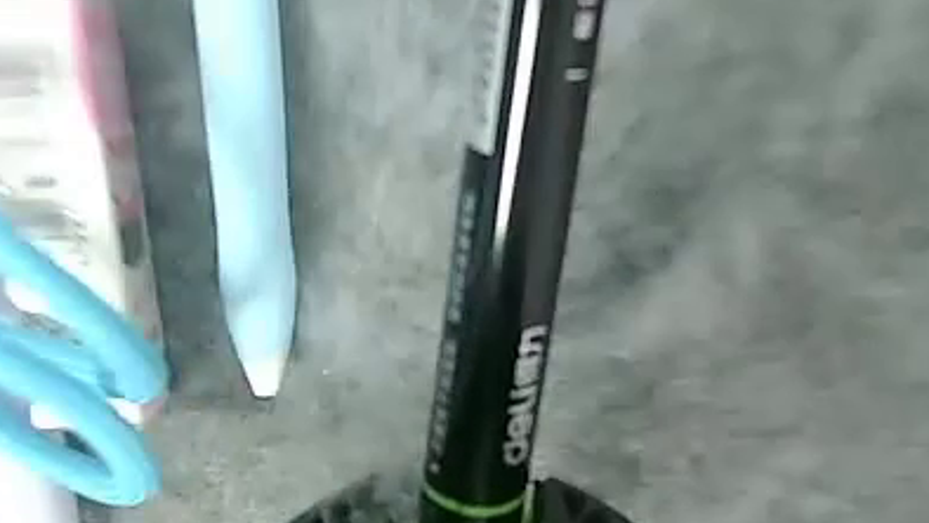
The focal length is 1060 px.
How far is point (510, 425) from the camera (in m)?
0.12
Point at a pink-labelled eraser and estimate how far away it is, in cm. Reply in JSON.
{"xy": [34, 128], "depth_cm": 13.9}
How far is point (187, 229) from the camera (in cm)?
15.9
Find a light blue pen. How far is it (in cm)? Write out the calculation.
Position in the image: (234, 36)
Edges: (202, 88), (284, 82)
Apparent span = √((284 - 202)² + (88 - 82)²) = 82 px
Real span ≈ 1.1 cm
Distance from the camera = focal length · real span / apparent span = 1060 · 1.1 / 82 = 14.2 cm
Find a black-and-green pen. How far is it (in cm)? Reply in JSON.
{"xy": [526, 175], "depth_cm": 10.5}
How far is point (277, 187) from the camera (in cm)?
15.3
